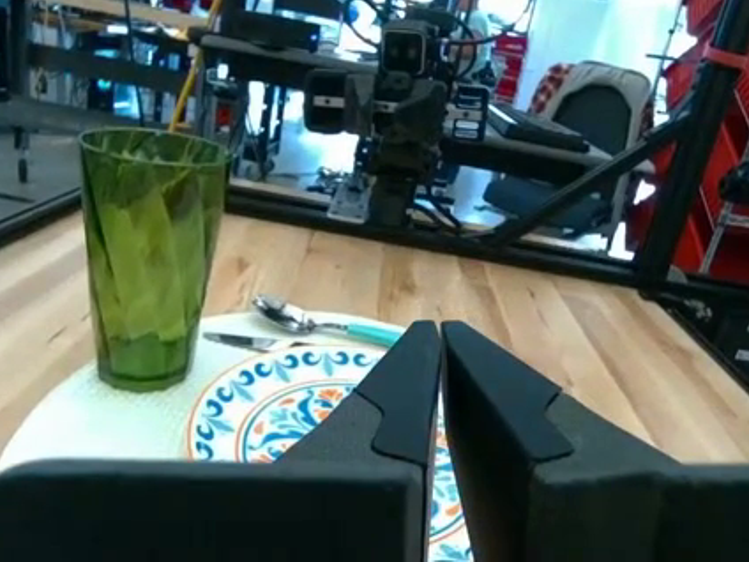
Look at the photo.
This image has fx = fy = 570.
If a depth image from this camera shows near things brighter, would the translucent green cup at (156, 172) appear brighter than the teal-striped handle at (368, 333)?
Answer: yes
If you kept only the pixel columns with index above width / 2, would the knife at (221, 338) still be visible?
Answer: no
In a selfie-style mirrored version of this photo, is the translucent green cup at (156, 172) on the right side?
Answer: yes
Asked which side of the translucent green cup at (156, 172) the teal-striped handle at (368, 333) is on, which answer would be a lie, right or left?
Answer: left
